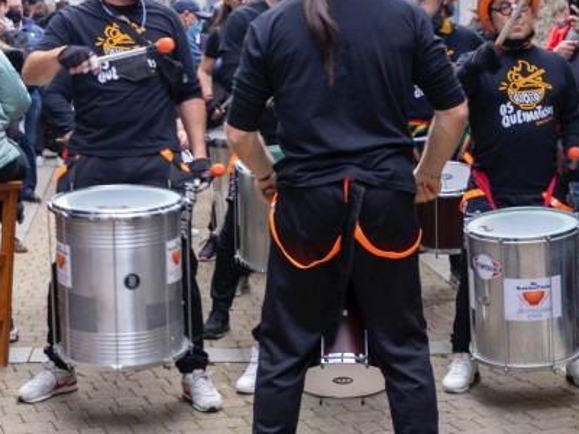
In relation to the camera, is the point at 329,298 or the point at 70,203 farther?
the point at 70,203

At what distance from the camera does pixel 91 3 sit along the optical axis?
556 cm

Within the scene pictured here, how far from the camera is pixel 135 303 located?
4.94 m

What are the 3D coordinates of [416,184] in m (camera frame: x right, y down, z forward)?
(0.44, -0.11, 4.15)

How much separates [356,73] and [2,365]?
2.96 meters

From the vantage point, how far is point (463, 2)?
1554 centimetres

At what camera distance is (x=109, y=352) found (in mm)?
4944

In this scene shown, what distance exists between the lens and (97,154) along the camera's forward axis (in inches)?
214

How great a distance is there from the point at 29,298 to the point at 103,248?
3089mm

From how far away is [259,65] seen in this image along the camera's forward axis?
400 centimetres

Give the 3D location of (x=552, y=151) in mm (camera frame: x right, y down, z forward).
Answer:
(1263, -317, 5797)

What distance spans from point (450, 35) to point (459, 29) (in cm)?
10

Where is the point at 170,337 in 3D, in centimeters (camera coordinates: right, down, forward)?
(-50, 51, 509)

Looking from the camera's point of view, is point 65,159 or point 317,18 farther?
point 65,159

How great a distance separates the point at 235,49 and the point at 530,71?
6.60 ft

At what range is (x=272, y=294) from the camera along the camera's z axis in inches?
163

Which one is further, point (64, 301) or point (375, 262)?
point (64, 301)

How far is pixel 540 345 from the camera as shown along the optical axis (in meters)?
5.22

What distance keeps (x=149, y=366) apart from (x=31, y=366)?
129 cm

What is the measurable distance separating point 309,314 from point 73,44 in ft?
6.77

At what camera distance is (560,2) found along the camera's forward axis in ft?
38.4
